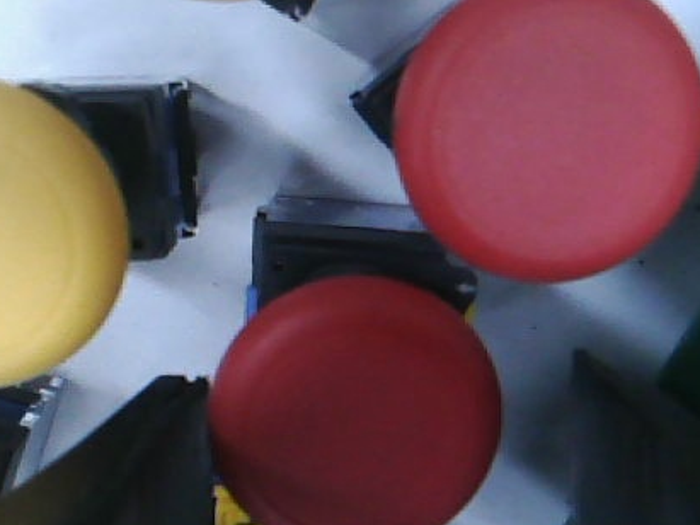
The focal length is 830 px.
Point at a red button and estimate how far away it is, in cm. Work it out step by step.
Position in the image: (550, 109)
Edges: (439, 238), (663, 14)
Size in the image = √((663 − 439)² + (238 − 14)²) = 317 px
True size ≈ 3.7 cm
Distance = focal length × true size ÷ size in the image = 830 × 3.7 ÷ 317 = 9.7 cm
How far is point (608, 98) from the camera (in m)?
0.099
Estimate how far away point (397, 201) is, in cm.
17.8
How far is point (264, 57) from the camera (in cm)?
16.9
